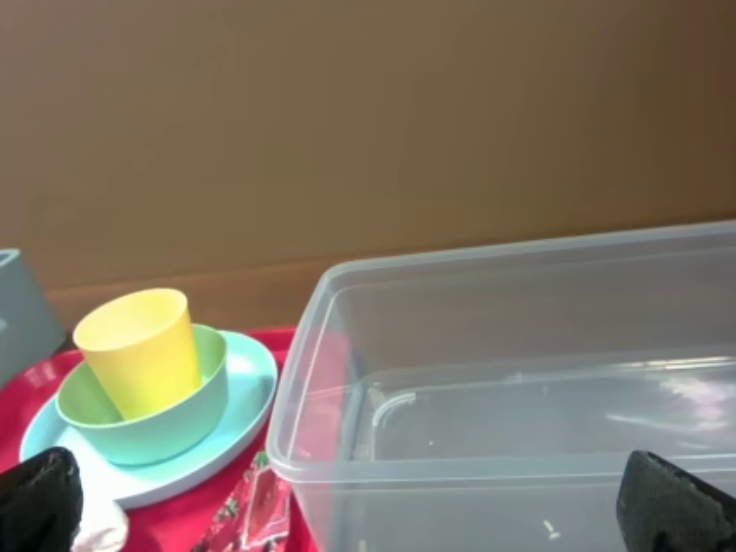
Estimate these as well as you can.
* **true distance the surface at (x=200, y=64) to the surface at (x=496, y=305):** 15.0 in
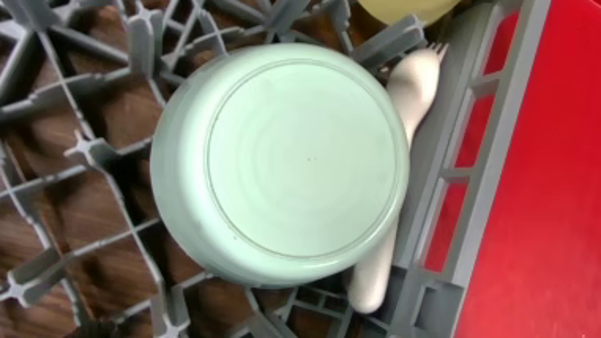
* **true distance the surface at (x=332, y=155) to the surface at (x=327, y=311):** 4.7 in
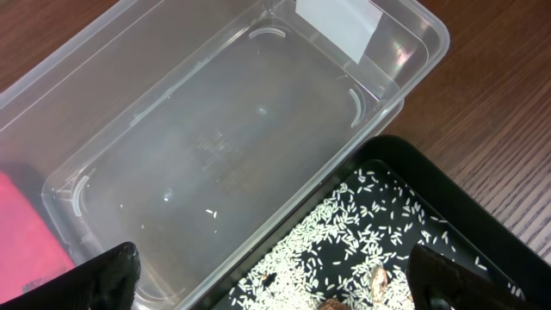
* **true distance the surface at (x=34, y=137) to the surface at (x=17, y=179):** 2.0 in
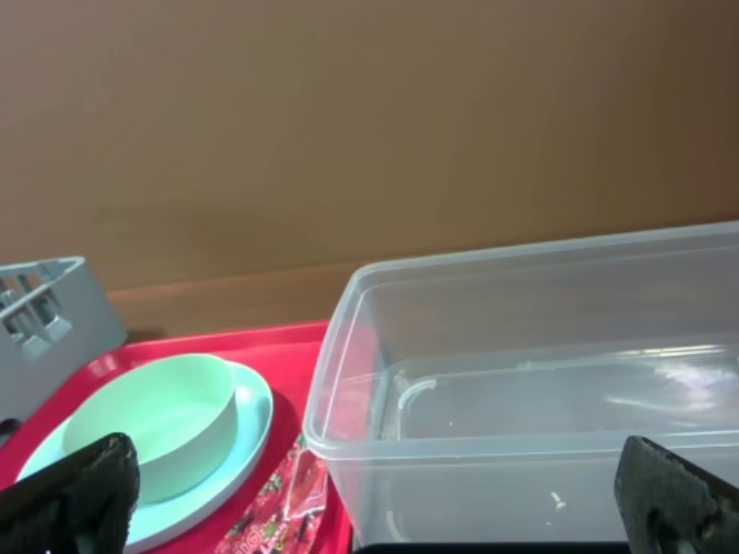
* **true distance the surface at (x=661, y=322) to the surface at (x=535, y=419):** 4.7 in
